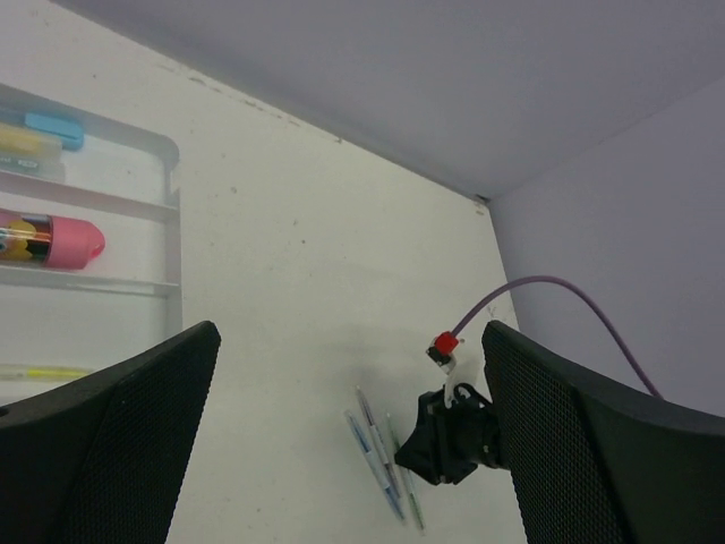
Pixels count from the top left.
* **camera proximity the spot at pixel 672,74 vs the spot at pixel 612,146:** the spot at pixel 672,74
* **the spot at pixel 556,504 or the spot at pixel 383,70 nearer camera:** the spot at pixel 556,504
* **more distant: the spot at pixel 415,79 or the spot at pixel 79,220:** the spot at pixel 415,79
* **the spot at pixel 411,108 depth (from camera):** 0.725 meters
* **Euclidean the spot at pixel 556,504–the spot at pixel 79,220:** 0.398 meters
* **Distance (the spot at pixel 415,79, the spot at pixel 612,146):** 0.471 meters
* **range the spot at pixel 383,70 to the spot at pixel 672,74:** 0.498 meters
